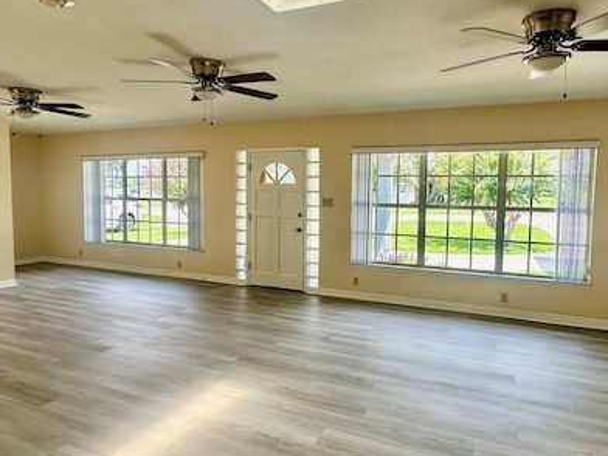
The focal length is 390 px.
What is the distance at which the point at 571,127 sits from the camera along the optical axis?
4.02 m

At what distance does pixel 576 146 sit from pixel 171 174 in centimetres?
586

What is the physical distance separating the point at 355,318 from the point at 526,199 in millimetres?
2425

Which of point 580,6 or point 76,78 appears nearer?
point 580,6

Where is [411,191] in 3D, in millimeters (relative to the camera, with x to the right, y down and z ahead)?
(1436, -487, 4999)

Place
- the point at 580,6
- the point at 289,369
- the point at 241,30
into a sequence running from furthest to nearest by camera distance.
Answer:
the point at 289,369 → the point at 241,30 → the point at 580,6

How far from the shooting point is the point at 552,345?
3.59 metres

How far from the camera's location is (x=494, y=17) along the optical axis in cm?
213

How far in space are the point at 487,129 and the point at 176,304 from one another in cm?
436

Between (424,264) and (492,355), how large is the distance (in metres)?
1.72

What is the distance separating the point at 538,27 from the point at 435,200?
2.93 metres

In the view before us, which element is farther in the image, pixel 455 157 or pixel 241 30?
pixel 455 157

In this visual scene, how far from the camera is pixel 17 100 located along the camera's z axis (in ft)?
14.0

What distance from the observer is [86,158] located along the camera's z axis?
7.46 meters

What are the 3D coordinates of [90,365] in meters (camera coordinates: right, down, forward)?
(-1.70, 1.10, 3.36)

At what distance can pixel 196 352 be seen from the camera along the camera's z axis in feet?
11.8

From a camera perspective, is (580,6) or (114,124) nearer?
(580,6)

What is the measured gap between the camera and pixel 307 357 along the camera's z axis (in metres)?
3.44

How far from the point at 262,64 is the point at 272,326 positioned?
262 cm

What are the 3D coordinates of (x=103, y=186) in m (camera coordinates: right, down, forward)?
(-3.66, -0.78, 7.56)

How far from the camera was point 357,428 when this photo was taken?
240cm

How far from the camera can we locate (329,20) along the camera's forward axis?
2.27 meters

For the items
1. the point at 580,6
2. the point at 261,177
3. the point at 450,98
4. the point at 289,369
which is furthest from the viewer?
the point at 261,177
